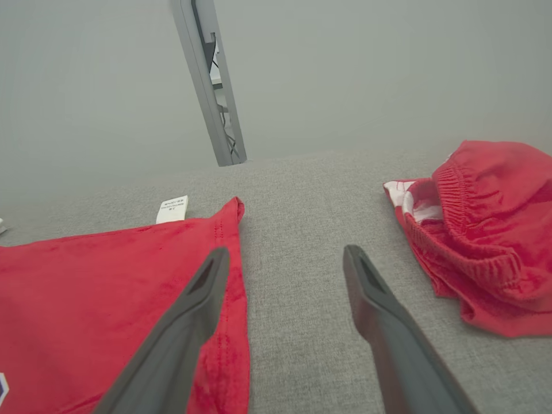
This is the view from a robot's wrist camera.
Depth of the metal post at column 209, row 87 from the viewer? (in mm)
The depth is 610 mm.
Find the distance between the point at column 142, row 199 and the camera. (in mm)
324 mm from the camera.
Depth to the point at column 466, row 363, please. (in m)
The point at column 466, row 363 sits about 0.134 m away.
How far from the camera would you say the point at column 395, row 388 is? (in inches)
The depth is 2.3 in.
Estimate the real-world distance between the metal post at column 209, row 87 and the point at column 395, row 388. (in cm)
That's roughly 64.3 cm.
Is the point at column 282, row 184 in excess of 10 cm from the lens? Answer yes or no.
Yes.
